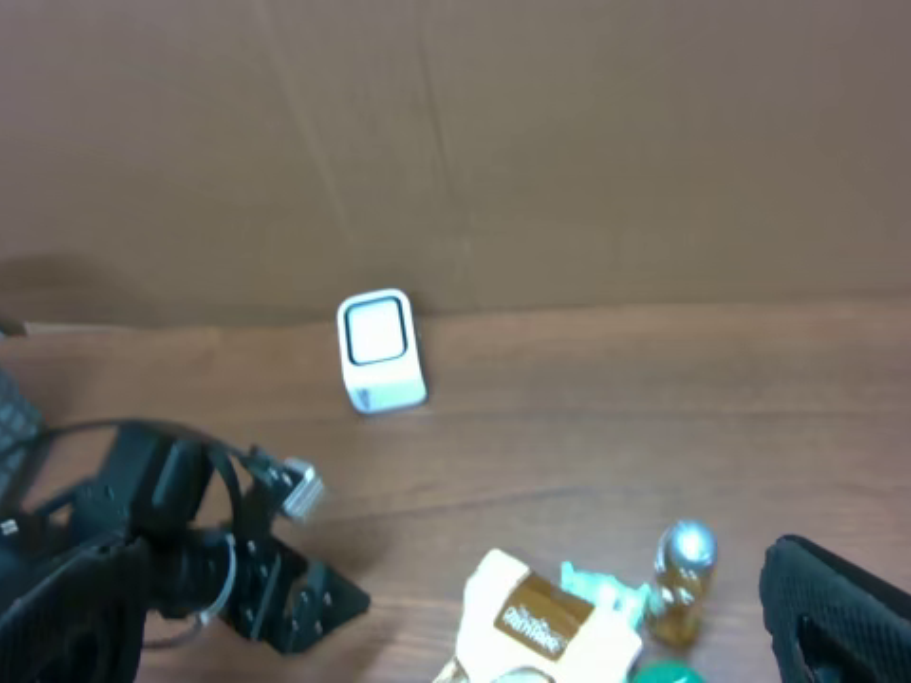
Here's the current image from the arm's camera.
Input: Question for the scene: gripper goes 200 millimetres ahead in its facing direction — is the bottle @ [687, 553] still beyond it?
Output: yes
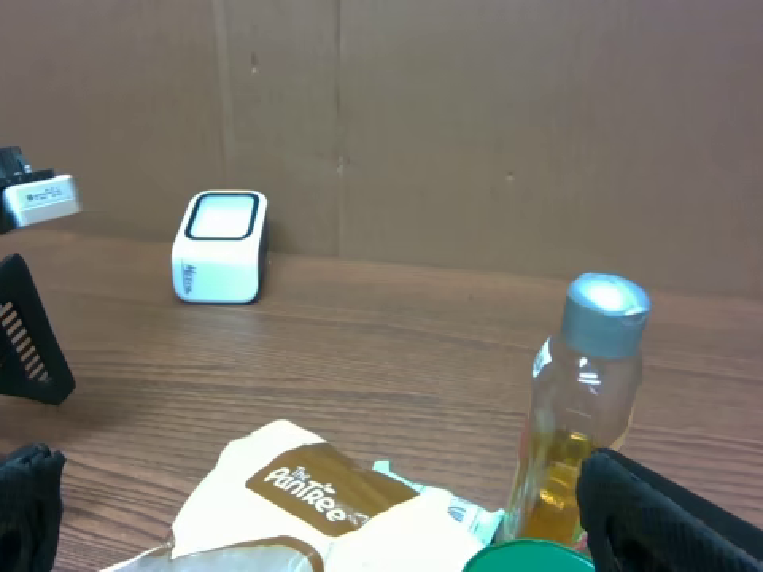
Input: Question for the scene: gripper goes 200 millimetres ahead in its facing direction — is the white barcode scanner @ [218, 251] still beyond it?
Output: yes
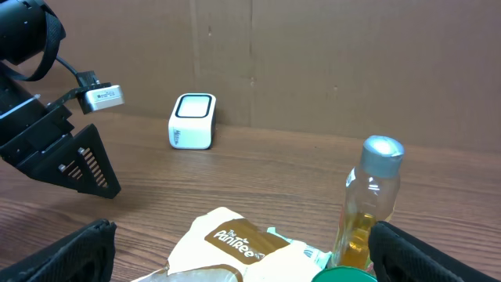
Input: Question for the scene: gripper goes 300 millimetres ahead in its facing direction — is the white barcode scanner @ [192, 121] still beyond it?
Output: yes
